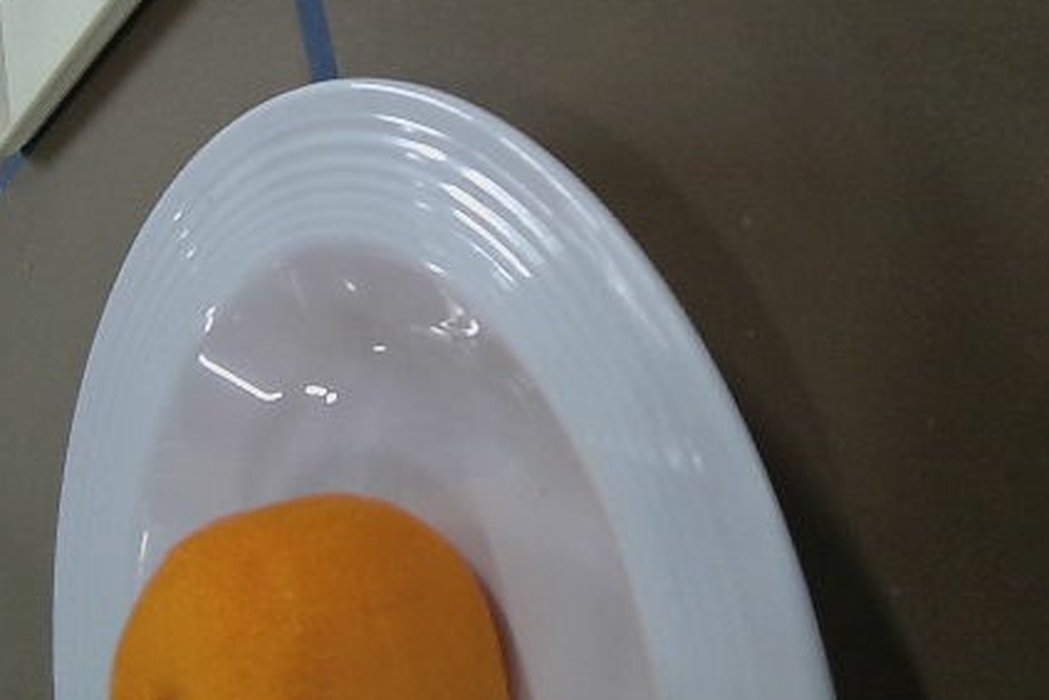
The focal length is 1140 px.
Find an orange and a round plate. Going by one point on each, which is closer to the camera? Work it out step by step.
Orange: pixel (308, 659), depth ≈ 18.1 cm
Round plate: pixel (374, 300), depth ≈ 21.8 cm
Depths: 18.1 < 21.8
Closer: orange
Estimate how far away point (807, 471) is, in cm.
16.9
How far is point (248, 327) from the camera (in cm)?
24.7
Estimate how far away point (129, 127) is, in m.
0.36
